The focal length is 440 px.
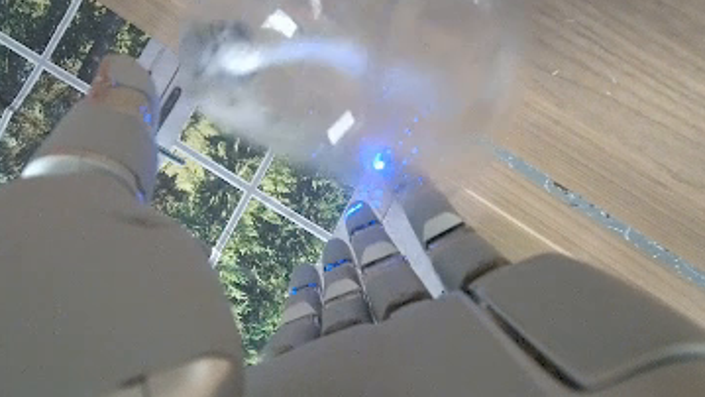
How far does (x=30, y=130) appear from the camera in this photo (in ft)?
1.843

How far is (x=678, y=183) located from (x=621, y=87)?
0.067 metres

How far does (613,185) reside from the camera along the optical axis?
255 millimetres

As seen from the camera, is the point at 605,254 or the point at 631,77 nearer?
the point at 631,77

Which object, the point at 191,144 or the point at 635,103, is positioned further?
the point at 191,144

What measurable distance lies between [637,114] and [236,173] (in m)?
0.450

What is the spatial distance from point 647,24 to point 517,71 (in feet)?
0.208

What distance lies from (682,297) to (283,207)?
1.308 ft

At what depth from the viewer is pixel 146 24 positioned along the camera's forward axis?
21.43 inches

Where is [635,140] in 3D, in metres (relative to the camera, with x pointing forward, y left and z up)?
(0.213, -0.129, 0.024)

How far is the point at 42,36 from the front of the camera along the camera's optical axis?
58.3 centimetres

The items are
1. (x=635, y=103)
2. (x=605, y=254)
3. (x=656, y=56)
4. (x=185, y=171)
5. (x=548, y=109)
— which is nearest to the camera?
(x=656, y=56)

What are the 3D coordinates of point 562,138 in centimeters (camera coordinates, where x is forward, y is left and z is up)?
(24.4, -11.1, 2.8)

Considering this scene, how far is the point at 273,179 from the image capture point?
0.559 meters

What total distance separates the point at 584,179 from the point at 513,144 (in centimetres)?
4.4

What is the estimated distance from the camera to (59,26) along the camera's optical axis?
1.923ft

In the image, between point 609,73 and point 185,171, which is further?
point 185,171

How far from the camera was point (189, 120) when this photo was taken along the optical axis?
0.568 meters

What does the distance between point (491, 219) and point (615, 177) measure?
0.575 ft

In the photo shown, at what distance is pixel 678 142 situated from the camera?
0.651 feet

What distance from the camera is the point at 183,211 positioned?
548mm

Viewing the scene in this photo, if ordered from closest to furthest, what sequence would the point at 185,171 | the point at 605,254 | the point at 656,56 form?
the point at 656,56 → the point at 605,254 → the point at 185,171

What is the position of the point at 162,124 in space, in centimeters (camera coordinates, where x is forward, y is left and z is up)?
(56.6, 25.0, 8.7)
